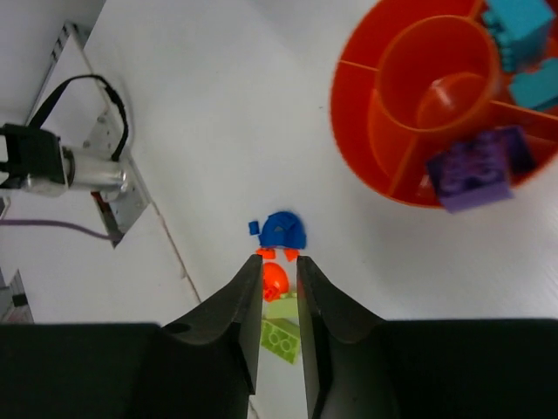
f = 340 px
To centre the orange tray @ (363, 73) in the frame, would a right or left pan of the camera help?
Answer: Right.
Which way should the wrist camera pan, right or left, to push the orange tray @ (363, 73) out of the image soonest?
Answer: Left.
